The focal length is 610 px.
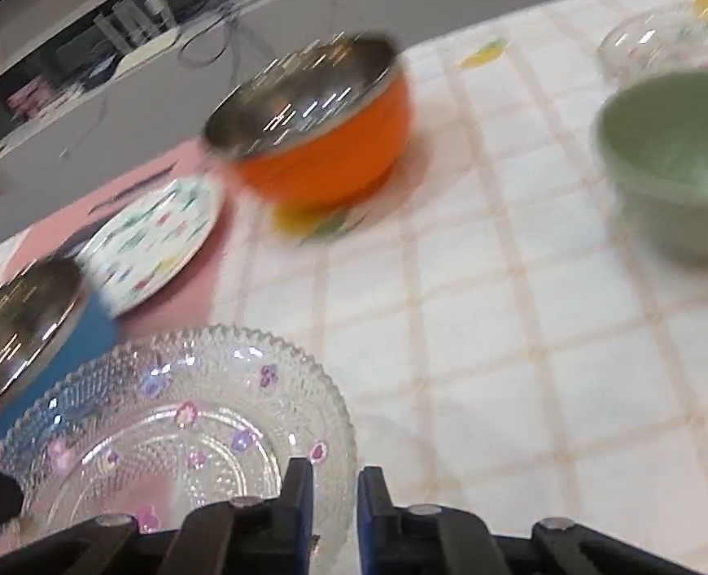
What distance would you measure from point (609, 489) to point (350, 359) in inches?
5.12

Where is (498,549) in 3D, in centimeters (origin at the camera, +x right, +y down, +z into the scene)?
(2.1, 3.7, 8.0)

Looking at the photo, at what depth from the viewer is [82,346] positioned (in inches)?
10.62

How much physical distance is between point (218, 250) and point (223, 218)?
0.121 ft

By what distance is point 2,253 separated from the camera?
0.598 meters

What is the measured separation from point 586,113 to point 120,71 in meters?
1.454

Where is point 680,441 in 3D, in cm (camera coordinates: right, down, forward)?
(11.1, 5.0, 18.1)

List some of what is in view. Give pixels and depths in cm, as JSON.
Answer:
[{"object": "white flowered plate", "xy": [155, 242], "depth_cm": 42.5}]

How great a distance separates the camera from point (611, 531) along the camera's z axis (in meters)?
0.171

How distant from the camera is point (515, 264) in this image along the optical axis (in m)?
0.271

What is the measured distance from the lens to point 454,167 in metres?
0.345

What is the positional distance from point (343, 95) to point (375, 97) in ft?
0.232

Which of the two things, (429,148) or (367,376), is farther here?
(429,148)

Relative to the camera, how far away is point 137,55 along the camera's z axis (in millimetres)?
1493

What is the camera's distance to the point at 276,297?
0.328 metres

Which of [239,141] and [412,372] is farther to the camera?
[239,141]

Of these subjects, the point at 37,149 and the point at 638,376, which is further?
the point at 37,149

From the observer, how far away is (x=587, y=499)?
182 mm
